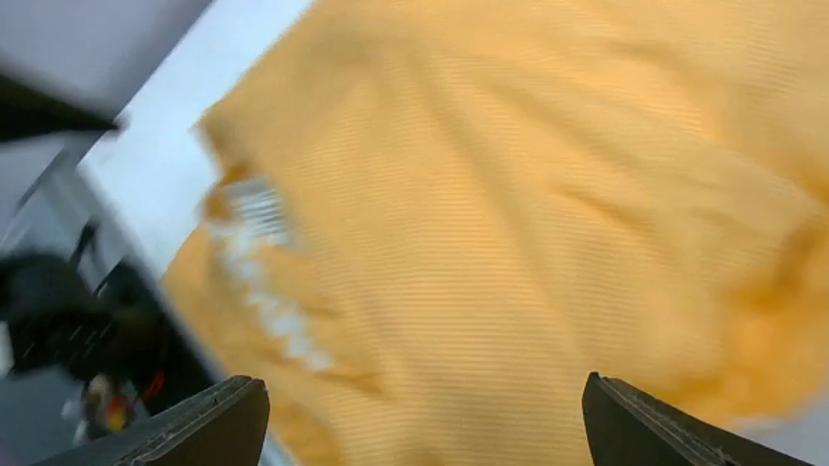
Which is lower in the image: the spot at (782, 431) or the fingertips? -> The spot at (782, 431)
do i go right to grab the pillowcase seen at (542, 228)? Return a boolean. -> True
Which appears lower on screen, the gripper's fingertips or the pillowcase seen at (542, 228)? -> The gripper's fingertips
